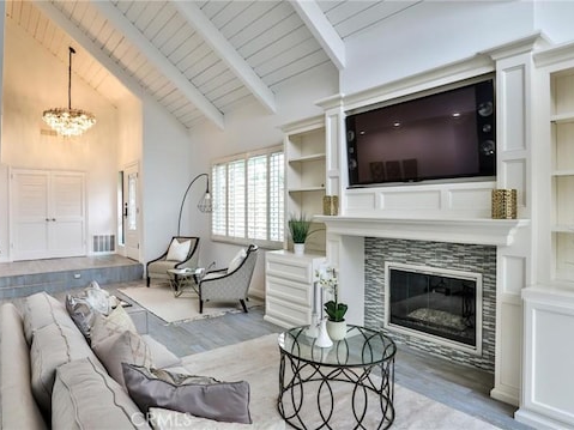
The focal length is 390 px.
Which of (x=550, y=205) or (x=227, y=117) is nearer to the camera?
(x=550, y=205)

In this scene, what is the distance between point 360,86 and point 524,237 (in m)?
2.23

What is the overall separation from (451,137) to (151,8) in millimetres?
4383

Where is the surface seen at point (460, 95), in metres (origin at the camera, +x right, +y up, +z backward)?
(1.40, 0.97, -3.26)

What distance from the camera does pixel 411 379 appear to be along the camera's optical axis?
3306mm

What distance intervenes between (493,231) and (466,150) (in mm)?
708

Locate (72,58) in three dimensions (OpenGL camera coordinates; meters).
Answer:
(-4.45, 3.26, -7.80)

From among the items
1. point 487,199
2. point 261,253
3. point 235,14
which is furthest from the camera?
point 261,253

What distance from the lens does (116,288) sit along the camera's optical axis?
6766 millimetres

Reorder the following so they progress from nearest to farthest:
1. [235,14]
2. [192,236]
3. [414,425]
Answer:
1. [414,425]
2. [235,14]
3. [192,236]

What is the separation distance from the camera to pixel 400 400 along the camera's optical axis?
2.91m

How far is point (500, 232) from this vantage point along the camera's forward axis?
2.93m

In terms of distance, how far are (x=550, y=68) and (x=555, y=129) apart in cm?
46

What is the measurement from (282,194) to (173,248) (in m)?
2.68

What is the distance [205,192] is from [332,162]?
147 inches

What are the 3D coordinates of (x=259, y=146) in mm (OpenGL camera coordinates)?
(-438, 1060, -6023)

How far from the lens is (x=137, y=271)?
7507mm

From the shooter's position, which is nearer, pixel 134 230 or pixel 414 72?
pixel 414 72

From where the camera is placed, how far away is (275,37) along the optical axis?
15.7ft

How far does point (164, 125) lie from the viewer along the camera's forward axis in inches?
301

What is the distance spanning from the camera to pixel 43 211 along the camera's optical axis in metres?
8.11

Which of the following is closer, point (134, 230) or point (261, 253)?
point (261, 253)

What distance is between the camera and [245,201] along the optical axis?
6.35 meters
